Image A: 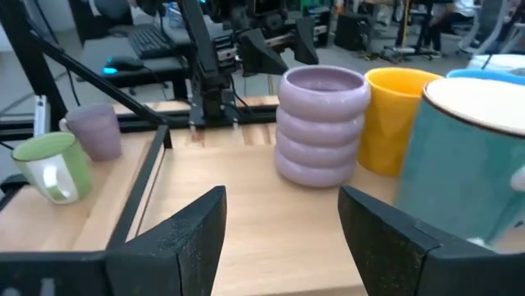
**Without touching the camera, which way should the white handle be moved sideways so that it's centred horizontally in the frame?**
Left.

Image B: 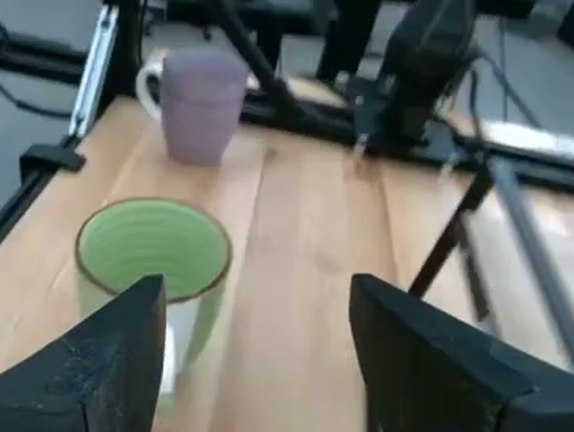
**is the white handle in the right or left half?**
Left.

